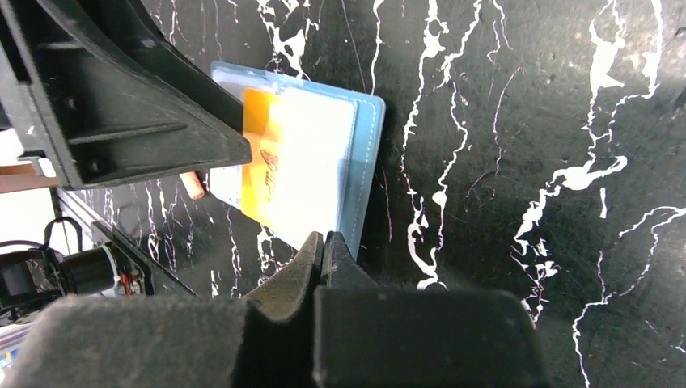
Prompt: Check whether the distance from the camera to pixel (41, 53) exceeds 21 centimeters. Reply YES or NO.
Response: NO

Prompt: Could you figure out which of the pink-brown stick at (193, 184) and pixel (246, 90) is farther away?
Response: the pink-brown stick at (193, 184)

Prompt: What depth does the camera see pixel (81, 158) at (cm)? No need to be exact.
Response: 16 centimeters

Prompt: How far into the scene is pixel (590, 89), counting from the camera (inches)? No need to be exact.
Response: 5 inches

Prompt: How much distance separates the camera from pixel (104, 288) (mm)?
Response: 479 millimeters

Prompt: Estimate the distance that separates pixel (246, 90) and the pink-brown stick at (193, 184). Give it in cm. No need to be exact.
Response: 12 centimeters

